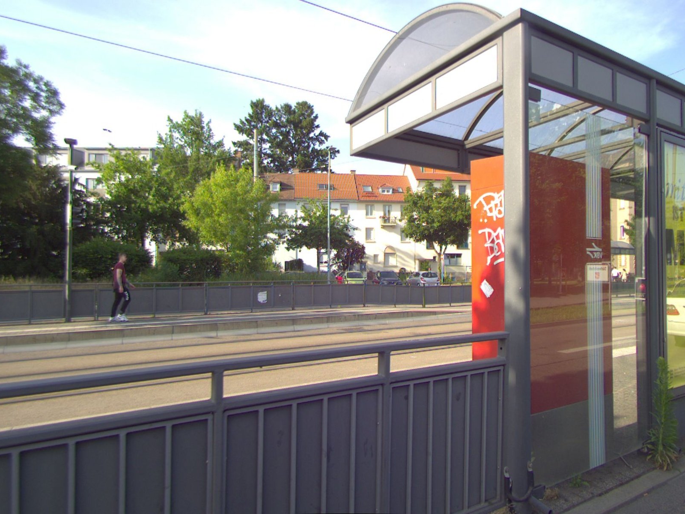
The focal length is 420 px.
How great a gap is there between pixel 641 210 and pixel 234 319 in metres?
9.18

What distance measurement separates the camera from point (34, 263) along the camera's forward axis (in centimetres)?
2218

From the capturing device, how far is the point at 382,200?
54483 mm

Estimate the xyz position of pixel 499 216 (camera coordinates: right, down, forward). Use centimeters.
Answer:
(89, -22, 236)

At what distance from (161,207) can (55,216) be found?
587 centimetres

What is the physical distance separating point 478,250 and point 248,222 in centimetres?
2225

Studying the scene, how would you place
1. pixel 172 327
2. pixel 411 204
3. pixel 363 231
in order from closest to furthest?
pixel 172 327 < pixel 411 204 < pixel 363 231

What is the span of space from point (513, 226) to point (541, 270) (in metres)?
0.54

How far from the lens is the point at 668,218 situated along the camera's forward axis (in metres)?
3.14

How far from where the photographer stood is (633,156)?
2918 mm

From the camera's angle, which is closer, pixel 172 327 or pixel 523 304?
pixel 523 304

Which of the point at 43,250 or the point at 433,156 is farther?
the point at 43,250

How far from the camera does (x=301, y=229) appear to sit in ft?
104

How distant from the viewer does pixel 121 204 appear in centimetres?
2771

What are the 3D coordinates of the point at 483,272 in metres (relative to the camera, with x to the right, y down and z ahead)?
(0.92, 0.10, 2.74)

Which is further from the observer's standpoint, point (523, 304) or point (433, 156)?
point (433, 156)

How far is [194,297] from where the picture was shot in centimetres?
1277

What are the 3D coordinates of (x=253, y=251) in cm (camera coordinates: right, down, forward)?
(-511, -30, 2439)

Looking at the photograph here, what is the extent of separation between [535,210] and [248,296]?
39.1ft

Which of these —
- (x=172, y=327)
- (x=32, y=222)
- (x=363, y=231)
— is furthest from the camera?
(x=363, y=231)

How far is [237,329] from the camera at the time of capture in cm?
1048

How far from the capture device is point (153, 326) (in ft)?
31.6

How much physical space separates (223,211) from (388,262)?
31.5 metres
